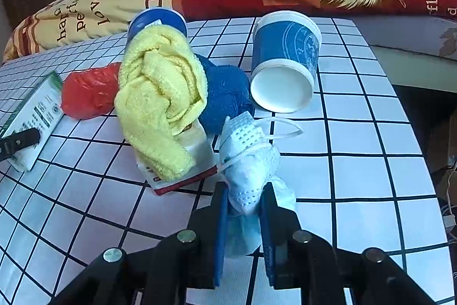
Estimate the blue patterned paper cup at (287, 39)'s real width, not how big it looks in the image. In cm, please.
5.6 cm
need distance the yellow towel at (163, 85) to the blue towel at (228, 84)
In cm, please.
5.4 cm
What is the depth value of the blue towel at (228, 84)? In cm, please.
18.1 cm
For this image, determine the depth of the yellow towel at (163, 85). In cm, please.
14.5 cm
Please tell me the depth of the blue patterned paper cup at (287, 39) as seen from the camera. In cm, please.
19.5 cm
